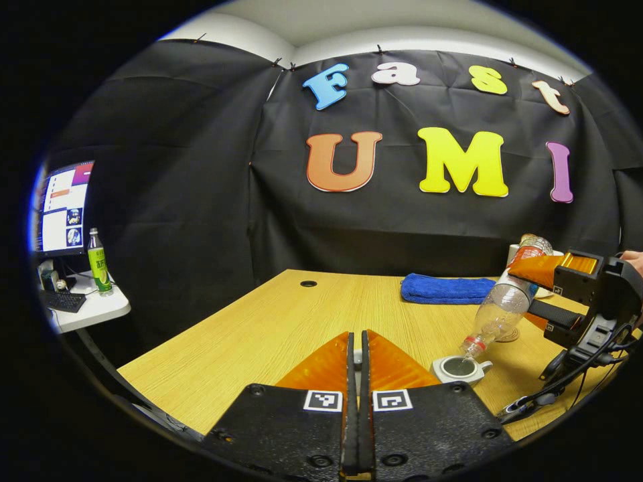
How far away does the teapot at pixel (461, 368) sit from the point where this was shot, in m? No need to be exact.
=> Maybe 0.15 m.
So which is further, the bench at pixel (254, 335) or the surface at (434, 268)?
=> The surface at (434, 268) lies farther out.
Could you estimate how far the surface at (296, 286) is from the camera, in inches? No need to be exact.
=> 24 in or so.
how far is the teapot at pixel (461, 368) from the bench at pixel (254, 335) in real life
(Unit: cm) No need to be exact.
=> It comes to 33 cm.
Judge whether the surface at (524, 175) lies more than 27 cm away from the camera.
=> Yes
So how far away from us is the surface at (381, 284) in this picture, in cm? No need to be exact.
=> Close to 62 cm.
